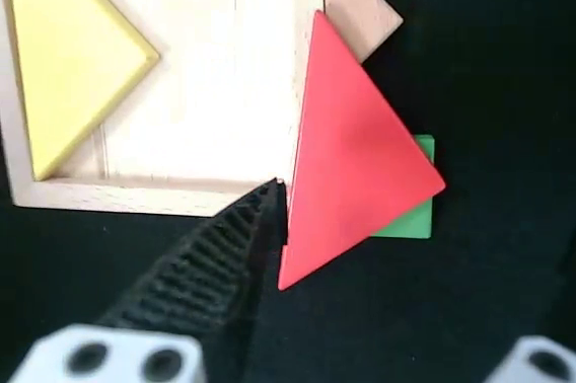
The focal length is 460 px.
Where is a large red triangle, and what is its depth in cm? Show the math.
Location: (350, 160)
Edges: (297, 150), (438, 171)
Size in pixels = sqrt((438 - 297)^2 + (171 - 150)^2) = 143 px
Physical size ≈ 4.7 cm
Depth = focal length * physical size / size in pixels = 460 * 4.7 / 143 = 15.1 cm
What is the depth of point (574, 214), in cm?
15.4
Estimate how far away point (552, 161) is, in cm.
15.1
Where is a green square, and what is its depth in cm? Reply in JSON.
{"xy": [411, 219], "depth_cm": 15.9}
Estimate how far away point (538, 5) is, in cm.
14.1
